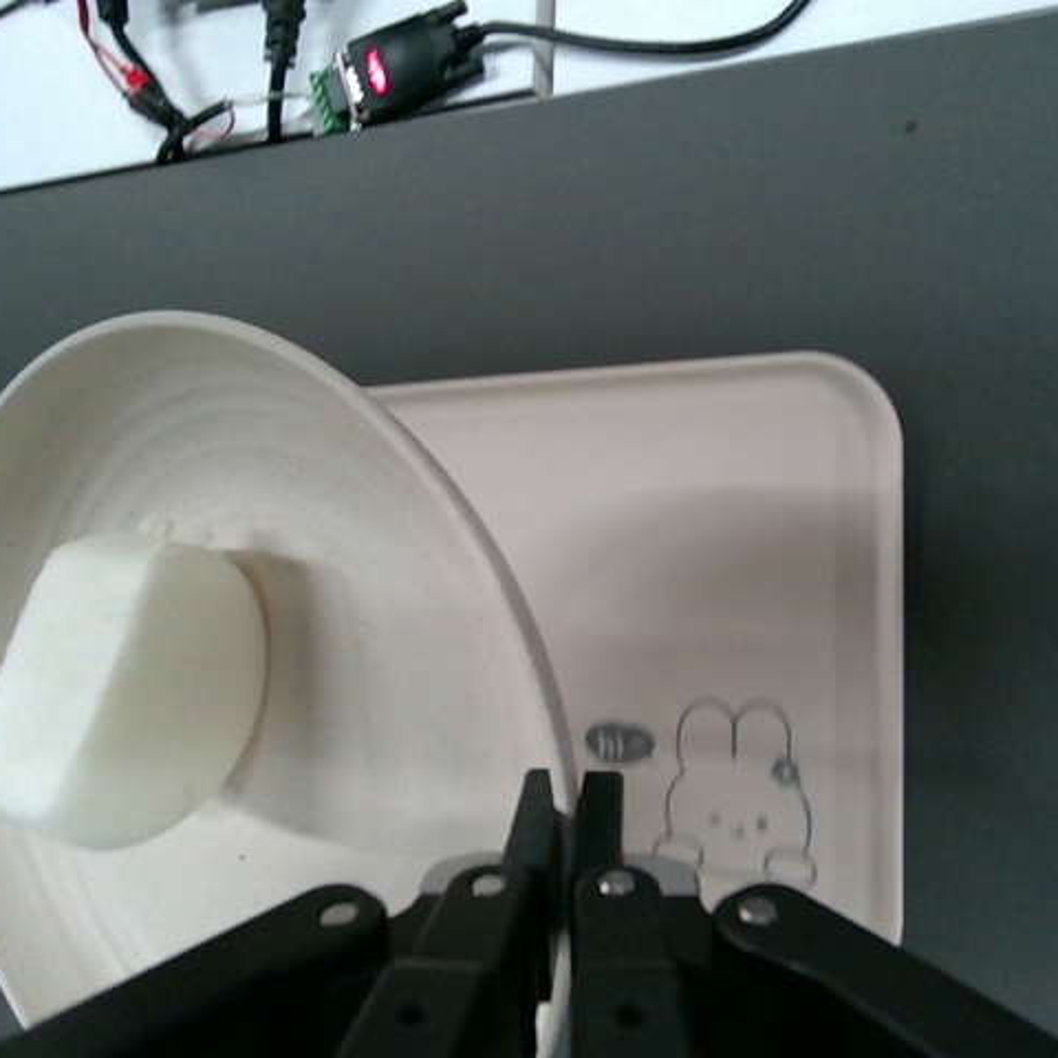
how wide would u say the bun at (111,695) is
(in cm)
Approximately 5.4cm
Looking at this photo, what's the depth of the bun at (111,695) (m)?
Approximately 0.172m
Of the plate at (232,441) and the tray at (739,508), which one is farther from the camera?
The tray
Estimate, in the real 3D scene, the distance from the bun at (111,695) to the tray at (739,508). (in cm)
Approximately 20.8cm
